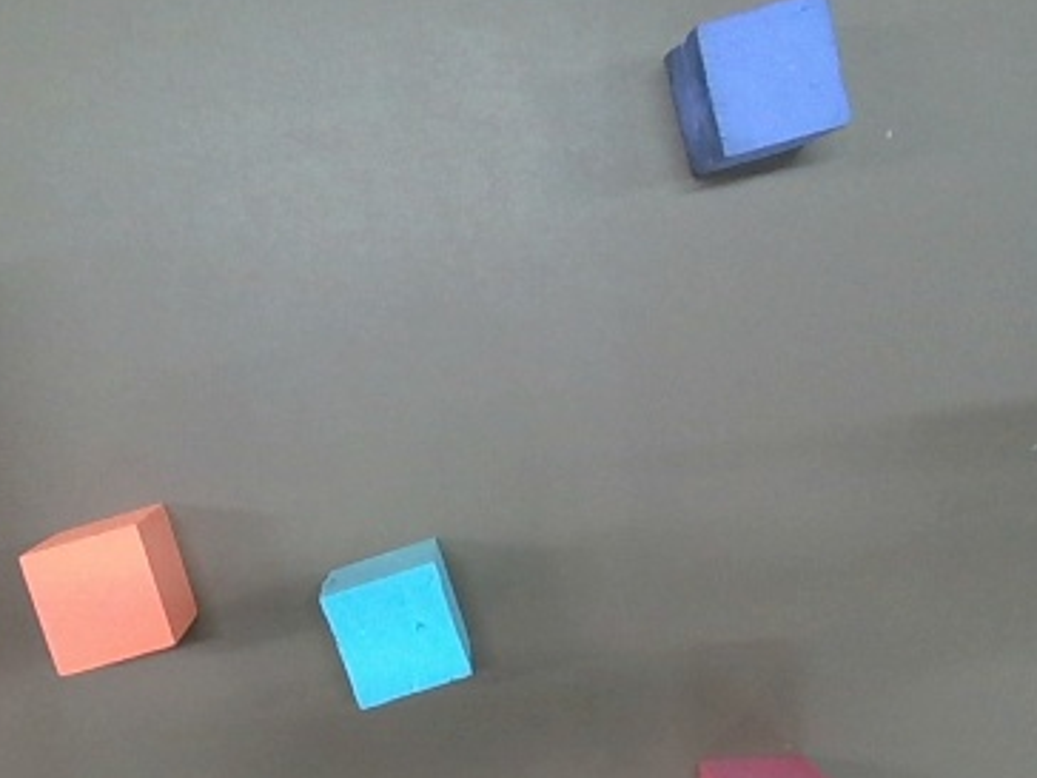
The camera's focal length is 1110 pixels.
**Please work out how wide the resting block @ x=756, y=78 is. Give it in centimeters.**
7.4 centimeters

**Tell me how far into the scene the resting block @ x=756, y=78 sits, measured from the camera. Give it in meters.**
It's roughly 0.480 meters from the lens.

